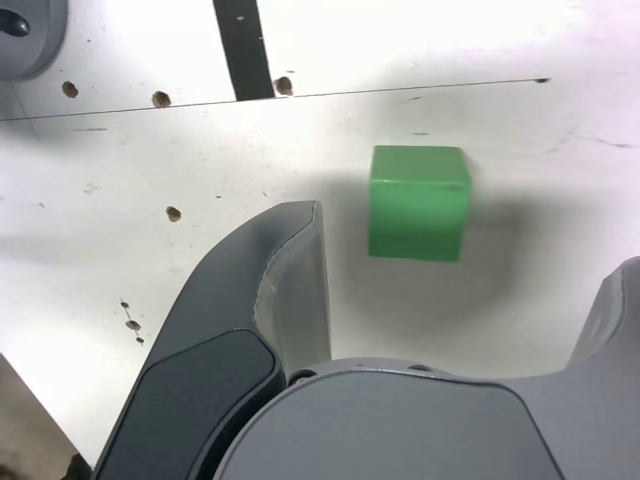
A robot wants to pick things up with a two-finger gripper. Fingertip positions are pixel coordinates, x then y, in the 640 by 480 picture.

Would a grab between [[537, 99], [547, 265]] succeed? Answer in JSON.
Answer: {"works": false, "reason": "misses"}

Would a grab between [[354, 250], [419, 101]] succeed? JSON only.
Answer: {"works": true}

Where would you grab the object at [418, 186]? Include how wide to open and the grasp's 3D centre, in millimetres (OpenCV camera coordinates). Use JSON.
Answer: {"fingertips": [[349, 187], [481, 195]], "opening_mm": 62, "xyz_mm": [46, -24, 186]}

